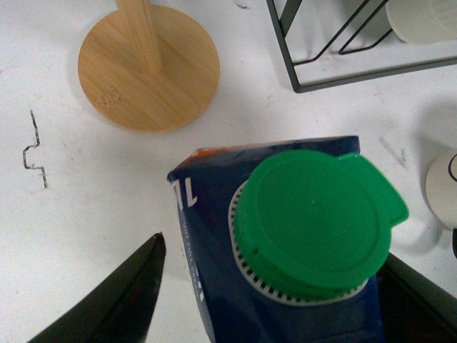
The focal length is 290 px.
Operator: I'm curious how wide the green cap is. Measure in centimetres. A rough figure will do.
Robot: 3 cm, roughly.
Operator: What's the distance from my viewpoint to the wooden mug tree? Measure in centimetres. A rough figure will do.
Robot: About 23 cm.
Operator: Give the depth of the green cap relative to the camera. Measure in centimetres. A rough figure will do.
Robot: Around 6 cm.
